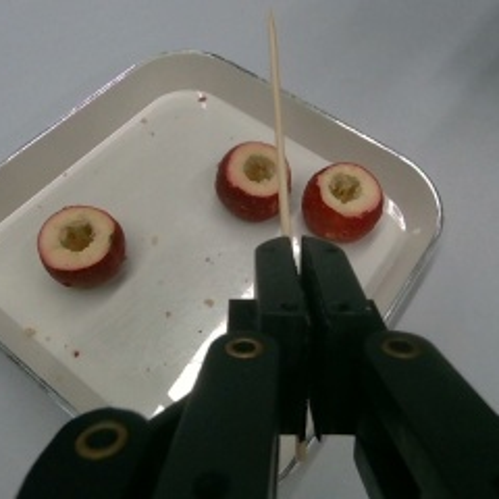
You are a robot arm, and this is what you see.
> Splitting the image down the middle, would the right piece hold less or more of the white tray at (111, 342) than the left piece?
less
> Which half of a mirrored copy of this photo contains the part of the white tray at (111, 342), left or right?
right
